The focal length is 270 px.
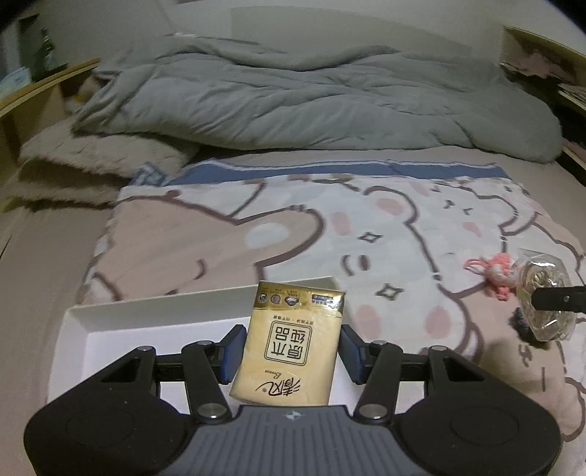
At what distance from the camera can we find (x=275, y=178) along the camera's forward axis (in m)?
0.469

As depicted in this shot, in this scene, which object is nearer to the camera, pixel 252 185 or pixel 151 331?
pixel 151 331

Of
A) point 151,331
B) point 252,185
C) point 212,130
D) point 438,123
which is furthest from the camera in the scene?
point 438,123

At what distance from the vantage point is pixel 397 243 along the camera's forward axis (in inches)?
15.37

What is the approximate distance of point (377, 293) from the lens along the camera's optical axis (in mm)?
333

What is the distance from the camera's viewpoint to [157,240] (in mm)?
379

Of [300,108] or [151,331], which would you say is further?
[300,108]

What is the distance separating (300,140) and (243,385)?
59.1 centimetres

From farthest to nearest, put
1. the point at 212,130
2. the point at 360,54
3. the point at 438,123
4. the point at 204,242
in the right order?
1. the point at 360,54
2. the point at 438,123
3. the point at 212,130
4. the point at 204,242

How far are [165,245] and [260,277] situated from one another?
158 millimetres

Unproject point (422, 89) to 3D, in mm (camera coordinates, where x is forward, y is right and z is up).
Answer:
(670, 417, 574)

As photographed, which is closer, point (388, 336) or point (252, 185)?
point (388, 336)

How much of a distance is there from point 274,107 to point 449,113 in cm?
53.9

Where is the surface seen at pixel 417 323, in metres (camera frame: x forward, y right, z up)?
(0.302, 0.150, -0.068)

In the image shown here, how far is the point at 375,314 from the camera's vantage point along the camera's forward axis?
31.4cm

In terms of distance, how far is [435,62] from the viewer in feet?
2.449

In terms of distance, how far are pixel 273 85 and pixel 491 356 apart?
0.758 metres

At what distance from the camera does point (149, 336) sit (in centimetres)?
27.7

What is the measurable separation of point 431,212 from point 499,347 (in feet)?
0.884

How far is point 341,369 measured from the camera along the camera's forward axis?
26.8 cm

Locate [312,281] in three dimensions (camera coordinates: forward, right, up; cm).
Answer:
(29.4, 2.1, -1.6)

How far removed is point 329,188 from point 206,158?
0.339 m

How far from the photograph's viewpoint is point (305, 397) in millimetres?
128
